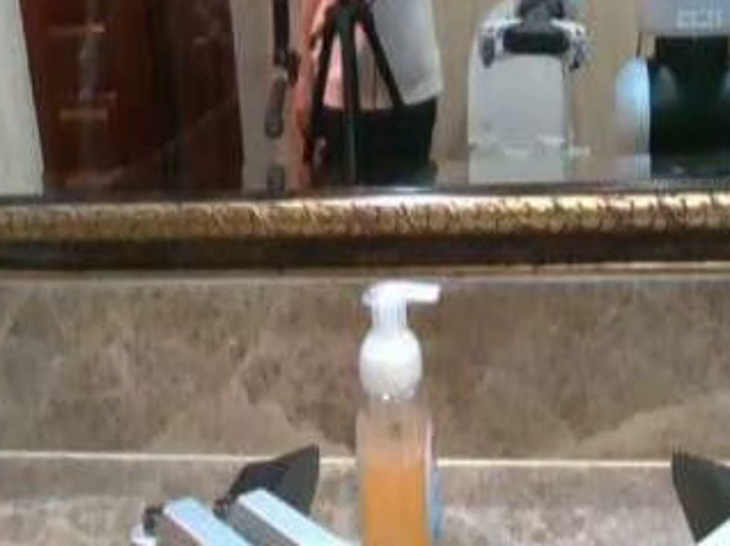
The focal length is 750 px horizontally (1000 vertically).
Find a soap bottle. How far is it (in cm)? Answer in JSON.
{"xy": [395, 448], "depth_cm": 48.2}
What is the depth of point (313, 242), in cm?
58.9
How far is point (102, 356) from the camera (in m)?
0.623
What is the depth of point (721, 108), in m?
1.210
